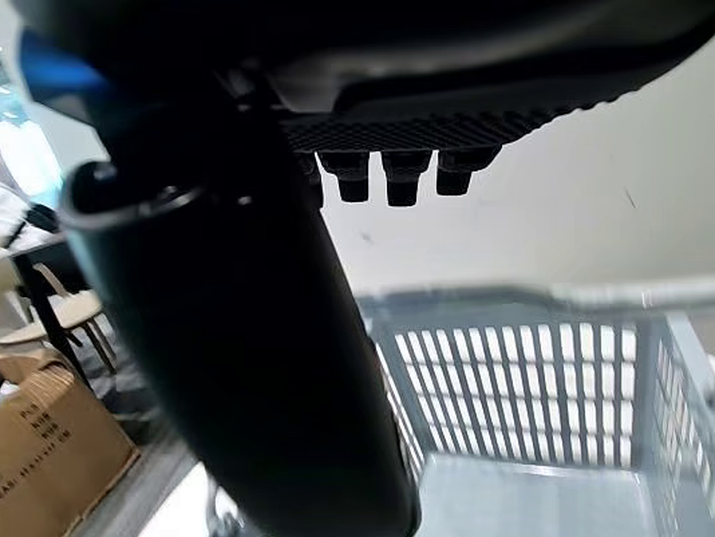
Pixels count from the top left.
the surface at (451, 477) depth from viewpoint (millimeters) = 426
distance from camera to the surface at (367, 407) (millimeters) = 75
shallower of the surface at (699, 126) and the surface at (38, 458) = surface at (699, 126)
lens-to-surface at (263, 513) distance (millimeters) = 77
